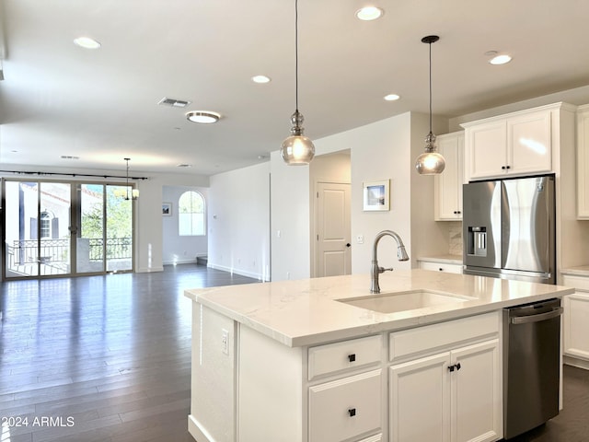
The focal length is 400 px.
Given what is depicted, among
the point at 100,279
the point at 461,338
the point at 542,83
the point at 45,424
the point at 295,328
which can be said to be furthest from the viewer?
the point at 100,279

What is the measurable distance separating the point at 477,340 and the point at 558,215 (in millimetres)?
2214

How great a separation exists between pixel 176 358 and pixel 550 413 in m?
3.09

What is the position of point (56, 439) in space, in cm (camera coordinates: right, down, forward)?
(-146, 134, 246)

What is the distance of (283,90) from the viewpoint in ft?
13.3

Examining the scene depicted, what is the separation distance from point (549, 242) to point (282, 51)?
2913 mm

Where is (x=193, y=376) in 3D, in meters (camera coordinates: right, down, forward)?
(-0.63, 0.97, 2.50)

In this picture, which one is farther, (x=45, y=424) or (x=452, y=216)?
(x=452, y=216)

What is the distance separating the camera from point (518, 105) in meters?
4.50

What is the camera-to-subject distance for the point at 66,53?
317cm

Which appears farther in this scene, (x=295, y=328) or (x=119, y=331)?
(x=119, y=331)

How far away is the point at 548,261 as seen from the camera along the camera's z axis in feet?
12.0

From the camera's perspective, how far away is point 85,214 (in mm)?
10133

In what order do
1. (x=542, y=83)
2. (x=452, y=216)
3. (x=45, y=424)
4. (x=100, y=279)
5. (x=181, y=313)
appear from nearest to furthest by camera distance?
(x=45, y=424), (x=542, y=83), (x=452, y=216), (x=181, y=313), (x=100, y=279)

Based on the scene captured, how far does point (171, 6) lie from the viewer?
2.47 metres

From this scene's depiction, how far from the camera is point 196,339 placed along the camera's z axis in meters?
2.48

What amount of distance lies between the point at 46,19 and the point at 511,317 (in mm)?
3433

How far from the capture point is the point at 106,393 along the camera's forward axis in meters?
3.11

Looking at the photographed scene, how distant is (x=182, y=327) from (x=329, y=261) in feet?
9.30

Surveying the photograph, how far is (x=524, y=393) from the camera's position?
2.36 m

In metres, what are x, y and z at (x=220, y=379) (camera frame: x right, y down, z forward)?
(-0.40, 0.86, 2.16)

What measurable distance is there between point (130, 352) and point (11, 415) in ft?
4.45

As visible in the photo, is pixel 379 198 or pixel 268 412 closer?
pixel 268 412
